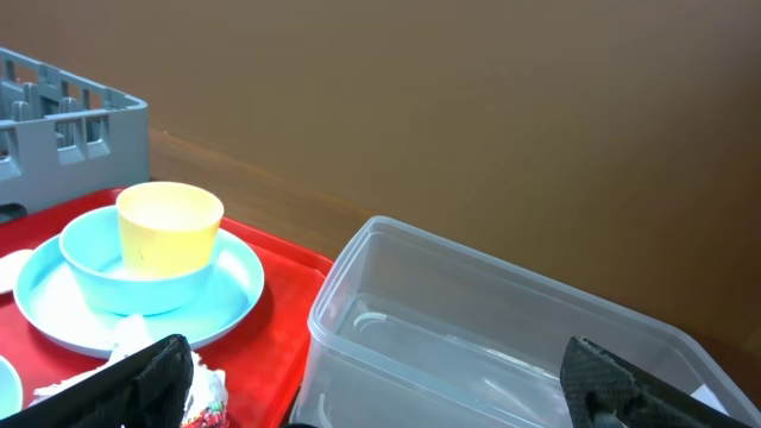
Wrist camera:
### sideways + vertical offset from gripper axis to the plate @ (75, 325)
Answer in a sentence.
Shift 22.2 centimeters left and 12.0 centimeters down.

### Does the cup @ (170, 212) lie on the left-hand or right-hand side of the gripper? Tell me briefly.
The cup @ (170, 212)? left.

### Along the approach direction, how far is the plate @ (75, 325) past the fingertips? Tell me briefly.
14.7 centimeters forward.

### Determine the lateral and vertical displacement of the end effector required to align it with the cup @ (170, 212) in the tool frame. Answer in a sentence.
It's 16.6 centimeters left and 5.6 centimeters down.

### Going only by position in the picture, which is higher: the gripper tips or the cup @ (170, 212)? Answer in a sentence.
The cup @ (170, 212) is higher in the picture.

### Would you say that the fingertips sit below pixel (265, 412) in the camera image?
No.

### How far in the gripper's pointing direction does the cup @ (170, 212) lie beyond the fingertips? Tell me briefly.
Around 20.5 centimeters forward.

